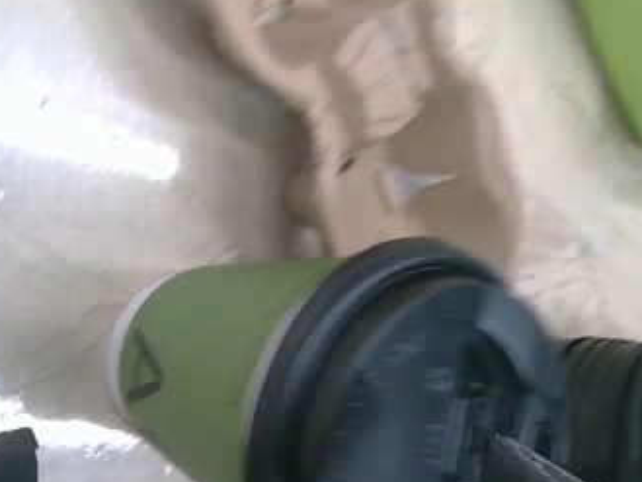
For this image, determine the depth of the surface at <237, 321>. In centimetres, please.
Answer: About 18.8 cm
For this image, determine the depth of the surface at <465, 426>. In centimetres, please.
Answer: About 17.9 cm
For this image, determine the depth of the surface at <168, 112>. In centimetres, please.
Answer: About 25.7 cm
